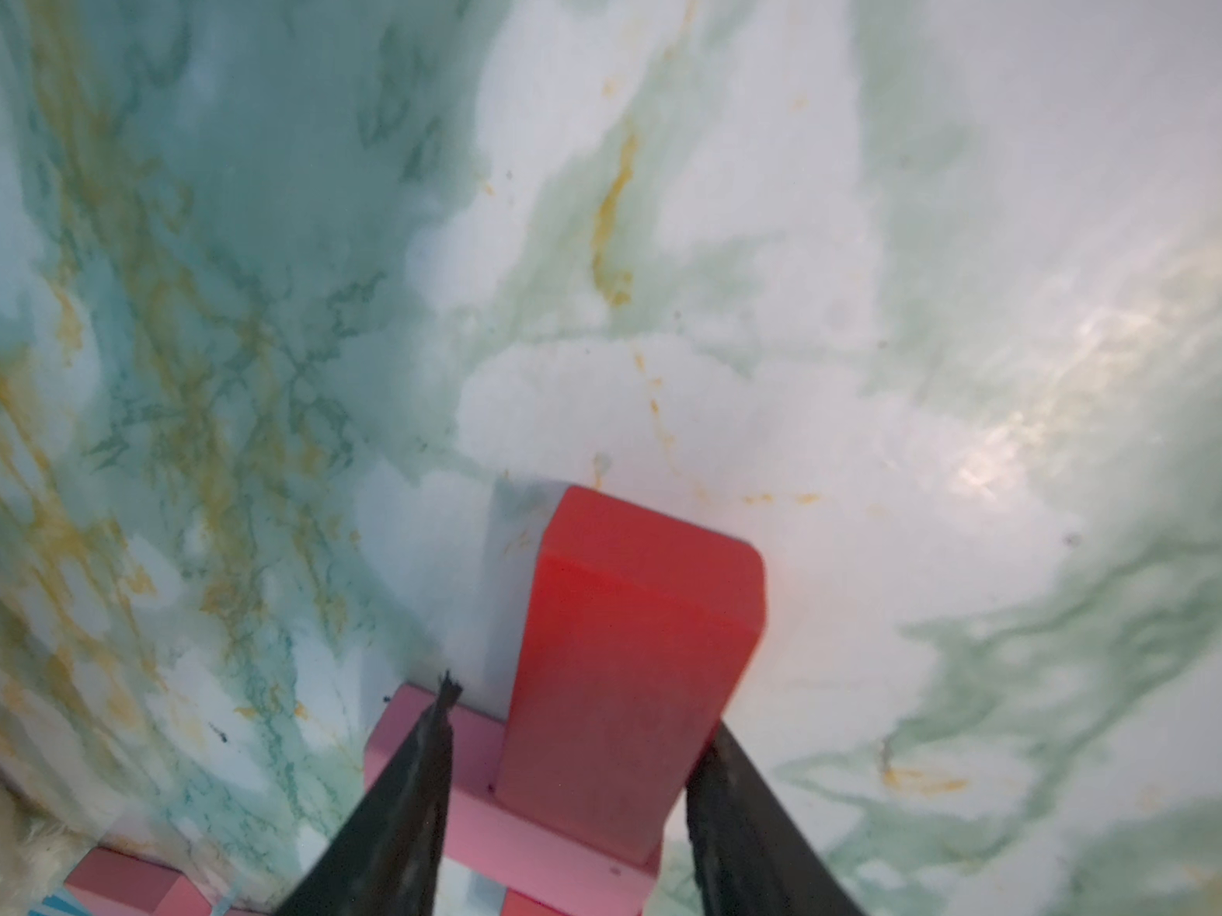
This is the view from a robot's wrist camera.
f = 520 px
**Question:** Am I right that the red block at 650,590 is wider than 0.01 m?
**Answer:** yes

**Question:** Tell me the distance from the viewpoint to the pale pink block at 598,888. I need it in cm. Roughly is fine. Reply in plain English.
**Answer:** From the lens, the pale pink block at 598,888 is about 10 cm away.

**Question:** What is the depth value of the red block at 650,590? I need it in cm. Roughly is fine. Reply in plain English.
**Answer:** The red block at 650,590 is at a depth of 7 cm.

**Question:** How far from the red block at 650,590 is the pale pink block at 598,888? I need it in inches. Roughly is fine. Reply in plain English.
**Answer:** The real-world distance between the pale pink block at 598,888 and the red block at 650,590 is approximately 3 in.

